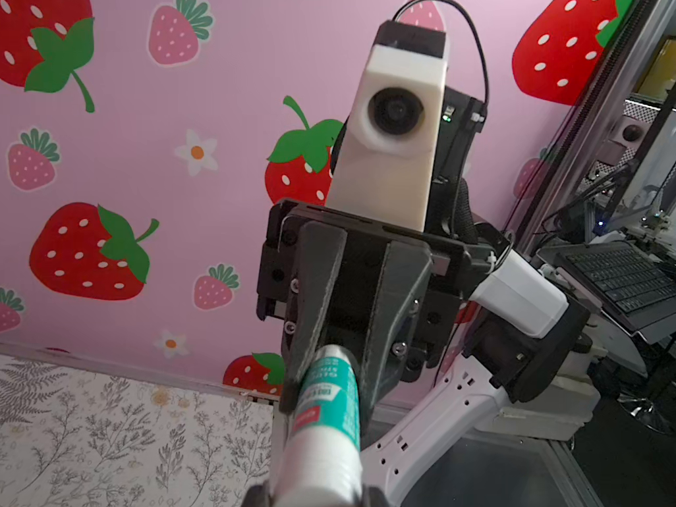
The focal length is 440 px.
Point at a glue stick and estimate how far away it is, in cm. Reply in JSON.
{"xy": [318, 481], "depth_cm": 7.9}
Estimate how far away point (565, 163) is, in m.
0.66
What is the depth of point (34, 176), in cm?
63.7
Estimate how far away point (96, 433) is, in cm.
62.6
